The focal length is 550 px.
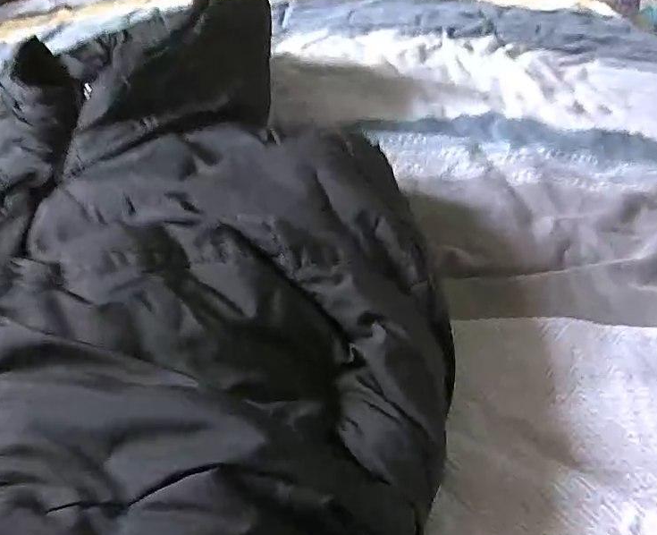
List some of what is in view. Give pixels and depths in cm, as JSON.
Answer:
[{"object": "bed", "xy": [631, 356], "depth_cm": 26.4}, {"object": "striped duvet", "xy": [496, 68], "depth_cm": 60.8}]

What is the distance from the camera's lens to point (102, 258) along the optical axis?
0.203 meters

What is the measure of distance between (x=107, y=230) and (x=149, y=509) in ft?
0.439

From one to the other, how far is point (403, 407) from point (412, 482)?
2.6 cm

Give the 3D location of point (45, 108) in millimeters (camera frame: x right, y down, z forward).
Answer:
(-227, -148, 416)

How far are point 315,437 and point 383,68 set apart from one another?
0.517 m

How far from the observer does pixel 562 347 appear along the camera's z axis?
0.882 ft

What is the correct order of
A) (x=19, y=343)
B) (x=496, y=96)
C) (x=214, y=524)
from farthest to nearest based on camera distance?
(x=496, y=96) → (x=19, y=343) → (x=214, y=524)

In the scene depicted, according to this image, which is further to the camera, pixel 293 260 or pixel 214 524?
pixel 293 260

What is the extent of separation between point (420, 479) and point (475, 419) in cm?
6.9

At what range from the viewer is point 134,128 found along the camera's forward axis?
1.279 feet

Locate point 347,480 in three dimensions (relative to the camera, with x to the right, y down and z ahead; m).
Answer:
(0.007, 0.061, 0.153)

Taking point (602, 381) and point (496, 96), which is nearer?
point (602, 381)

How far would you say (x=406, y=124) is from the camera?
47.1 cm

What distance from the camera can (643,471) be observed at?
214 millimetres

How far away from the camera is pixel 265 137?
1.120 feet

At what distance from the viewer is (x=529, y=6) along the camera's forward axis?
930mm

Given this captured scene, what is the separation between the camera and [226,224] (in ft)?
0.729
